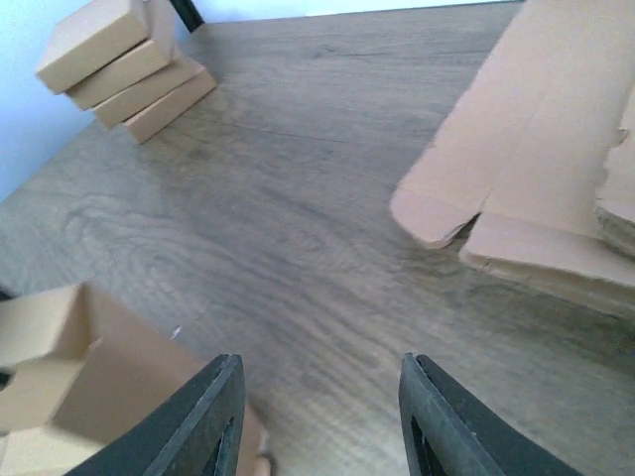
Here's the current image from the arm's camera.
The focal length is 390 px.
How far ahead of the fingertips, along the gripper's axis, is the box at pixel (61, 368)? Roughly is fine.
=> The box at pixel (61, 368): 3 centimeters.
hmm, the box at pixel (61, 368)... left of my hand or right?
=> I'm going with left.
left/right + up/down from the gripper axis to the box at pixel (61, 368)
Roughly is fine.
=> The gripper should go 9 centimeters to the left and 3 centimeters down.
